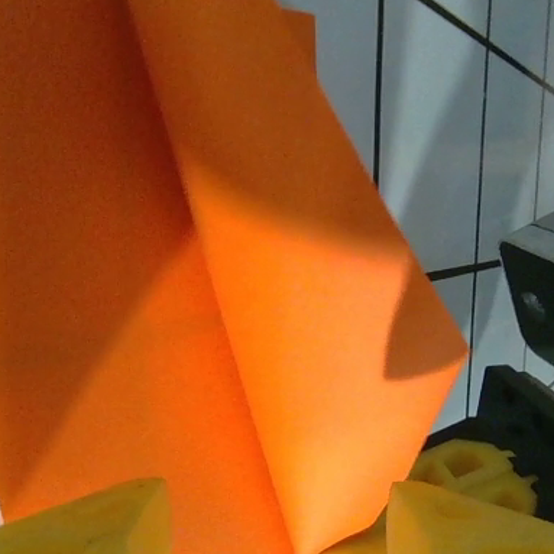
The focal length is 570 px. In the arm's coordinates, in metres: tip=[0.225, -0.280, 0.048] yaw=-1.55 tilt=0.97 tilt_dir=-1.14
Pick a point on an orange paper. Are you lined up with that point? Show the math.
Orange paper: pixel (188, 297)
Going straight down, the gripper lands at: (126, 454)
Offset right in the image ≈ 0.017 m
Offset up in the image ≈ 0.032 m
Image right, in the arm's axes = (cos(yaw), sin(yaw)) = (cos(-1.55), sin(-1.55)) = (0.021, -1.000)
Image up, in the arm's axes = (-sin(yaw), cos(yaw)) = (1.000, 0.021)
Move = offset right × image right + offset up × image up = 0.017 × (0.021, -1.000) + 0.032 × (1.000, 0.021) = (0.032, -0.016) m
Target = tip + move = (0.225, -0.280) + (0.032, -0.016) = (0.257, -0.296) m
Distance to move = √(0.032² + (-0.016)²) = 0.036 m
Lined up (within 0.02 m)? 0.036 ≥ 0.02, so no
